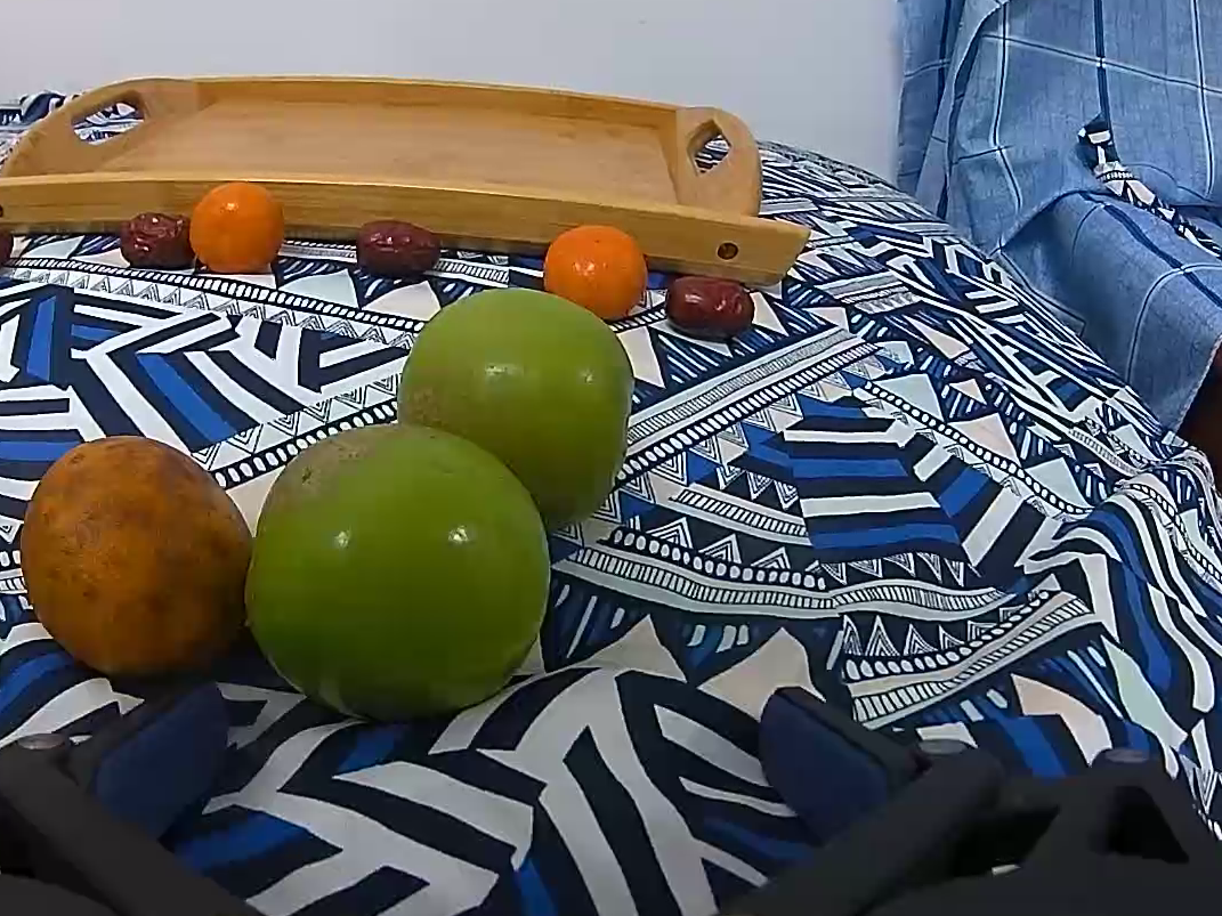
**Question:** Given the location of the green fruit at pixel (398, 569), what camera-frame translation (left/right, up/down, forward/back) would bring the wooden tray at pixel (620, 157) to it? Give it in cm. Use signs: + is right and up and forward.
**Answer:** [-8.5, -19.4, -29.8]

**Question:** Based on the photo, is the green fruit at pixel (398, 569) narrow enough to grip with fingers that open to 2 cm? Return a boolean.
**Answer:** False

**Question:** Vertically in the frame, which direction is the patterned cloth at pixel (905, 502) from the wooden tray at pixel (620, 157): down or up?
**Answer:** down

**Question:** Which direction, right or left, would a robot push the green fruit at pixel (398, 569) to get it to the small orange at pixel (595, 266)?
**Answer:** right

**Question:** Which direction on screen, down or up, brings the patterned cloth at pixel (905, 502) to the small orange at pixel (595, 266)?
**Answer:** up

**Question:** The green fruit at pixel (398, 569) is the target. Which way does the patterned cloth at pixel (905, 502) have to move in the image to reach it, right or left?
**Answer:** left

